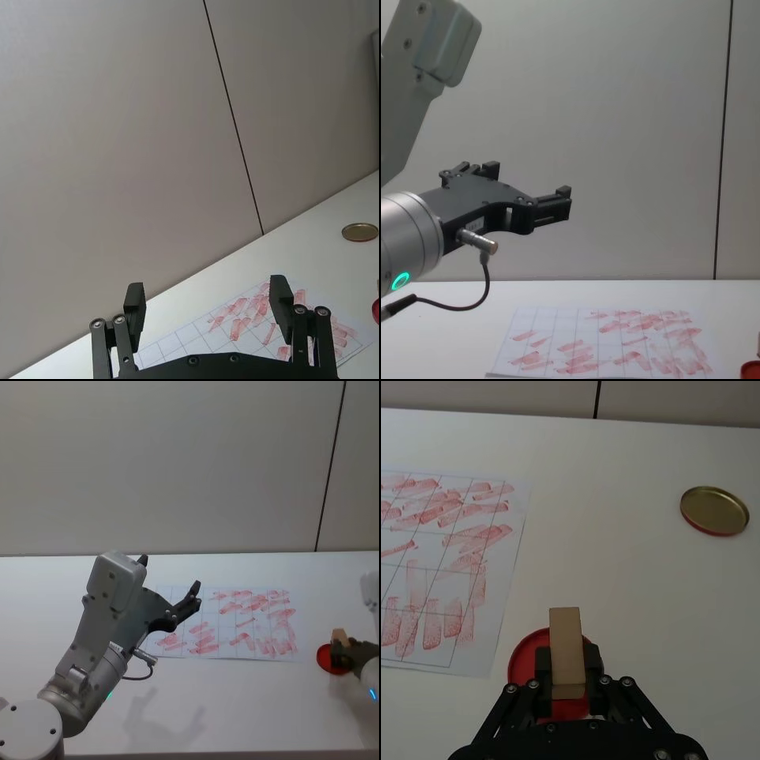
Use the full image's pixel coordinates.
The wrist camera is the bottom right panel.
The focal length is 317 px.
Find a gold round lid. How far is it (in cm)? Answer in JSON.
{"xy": [713, 511], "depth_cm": 30.7}
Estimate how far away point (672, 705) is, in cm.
20.7
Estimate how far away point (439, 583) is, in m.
0.251
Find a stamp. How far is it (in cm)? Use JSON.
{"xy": [566, 649], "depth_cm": 16.5}
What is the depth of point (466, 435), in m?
0.360
